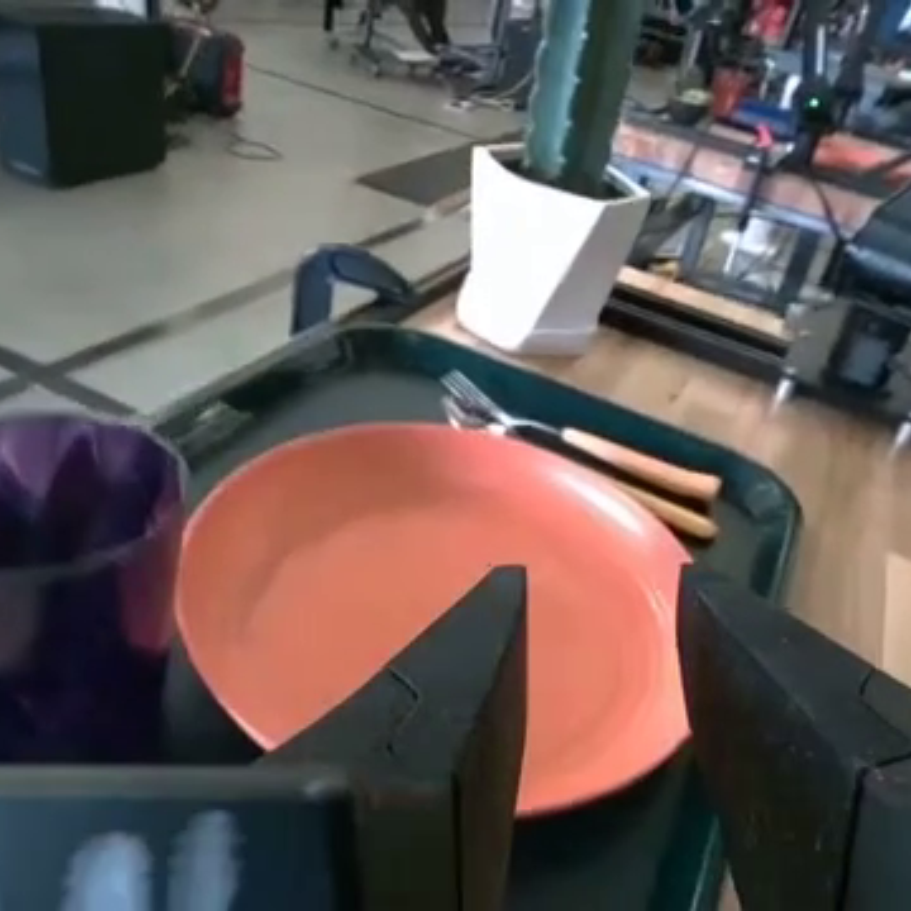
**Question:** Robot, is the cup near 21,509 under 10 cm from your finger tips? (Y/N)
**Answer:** N

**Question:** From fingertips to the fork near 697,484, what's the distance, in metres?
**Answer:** ~0.44 m

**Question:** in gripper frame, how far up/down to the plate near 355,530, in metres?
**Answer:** 0.13 m down

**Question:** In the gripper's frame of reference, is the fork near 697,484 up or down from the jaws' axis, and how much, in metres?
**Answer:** 0.14 m down

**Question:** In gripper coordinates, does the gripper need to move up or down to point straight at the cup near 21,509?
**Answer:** down

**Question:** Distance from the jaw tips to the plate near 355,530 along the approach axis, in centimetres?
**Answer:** ~30 cm

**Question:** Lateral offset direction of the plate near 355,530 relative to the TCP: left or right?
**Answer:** left

